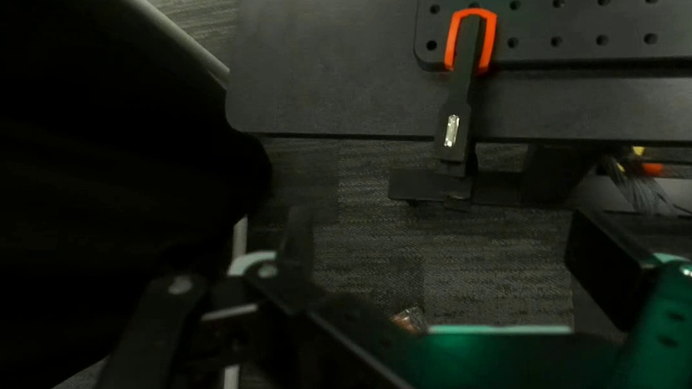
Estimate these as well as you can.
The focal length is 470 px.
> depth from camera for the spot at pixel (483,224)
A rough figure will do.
1.17 m
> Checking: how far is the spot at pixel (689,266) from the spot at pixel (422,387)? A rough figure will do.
0.09 m
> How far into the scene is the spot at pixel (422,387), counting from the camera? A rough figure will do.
0.07 m
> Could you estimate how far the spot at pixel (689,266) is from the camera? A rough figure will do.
0.11 m
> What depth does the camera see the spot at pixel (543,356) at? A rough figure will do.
0.09 m
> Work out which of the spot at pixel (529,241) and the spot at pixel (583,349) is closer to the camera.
the spot at pixel (583,349)
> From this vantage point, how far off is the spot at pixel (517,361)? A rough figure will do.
0.09 m
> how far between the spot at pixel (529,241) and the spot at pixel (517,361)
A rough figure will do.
1.12 m
